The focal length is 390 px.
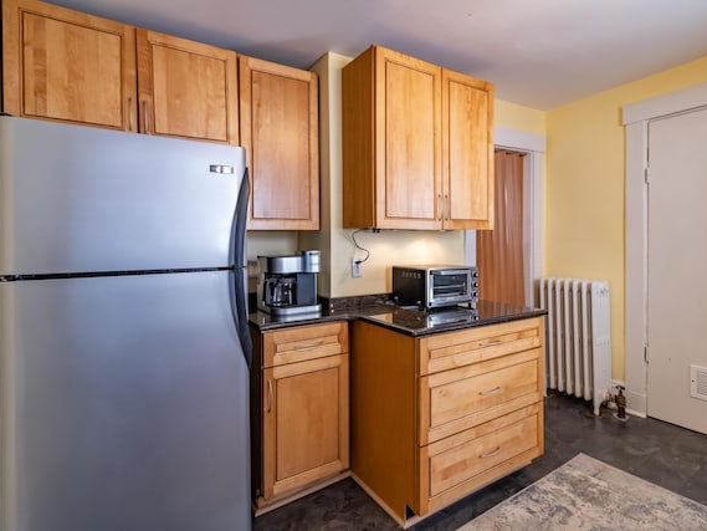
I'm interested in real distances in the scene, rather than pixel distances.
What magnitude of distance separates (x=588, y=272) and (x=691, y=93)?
1331 millimetres

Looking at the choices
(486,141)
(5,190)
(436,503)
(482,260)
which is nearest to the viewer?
(5,190)

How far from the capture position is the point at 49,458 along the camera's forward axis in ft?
3.83

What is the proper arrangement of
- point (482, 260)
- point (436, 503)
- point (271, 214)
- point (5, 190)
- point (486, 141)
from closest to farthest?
point (5, 190) < point (436, 503) < point (271, 214) < point (486, 141) < point (482, 260)

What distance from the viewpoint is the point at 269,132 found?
2.20 m

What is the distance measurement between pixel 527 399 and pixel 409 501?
84 centimetres

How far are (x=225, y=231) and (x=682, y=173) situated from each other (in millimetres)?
2903

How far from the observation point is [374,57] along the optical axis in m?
2.09

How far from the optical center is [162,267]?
1328 mm

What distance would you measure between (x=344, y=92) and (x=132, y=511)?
222 cm

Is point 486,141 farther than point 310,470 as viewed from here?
Yes

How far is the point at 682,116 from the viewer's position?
261 centimetres

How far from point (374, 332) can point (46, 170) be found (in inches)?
57.0

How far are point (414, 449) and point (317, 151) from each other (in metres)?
1.70

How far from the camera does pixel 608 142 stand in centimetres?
300

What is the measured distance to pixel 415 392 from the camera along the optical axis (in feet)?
5.68

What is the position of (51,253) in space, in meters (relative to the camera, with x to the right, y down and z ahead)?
(-0.91, -0.04, 1.16)

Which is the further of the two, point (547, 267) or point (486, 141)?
point (547, 267)

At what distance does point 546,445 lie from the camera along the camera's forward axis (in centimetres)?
245

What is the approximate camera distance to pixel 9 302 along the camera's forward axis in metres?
1.11

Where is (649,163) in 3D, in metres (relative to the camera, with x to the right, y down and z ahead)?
(2.04, -0.71, 2.77)

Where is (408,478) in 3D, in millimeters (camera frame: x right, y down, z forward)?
(242, 949, 1763)

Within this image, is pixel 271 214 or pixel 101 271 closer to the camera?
pixel 101 271
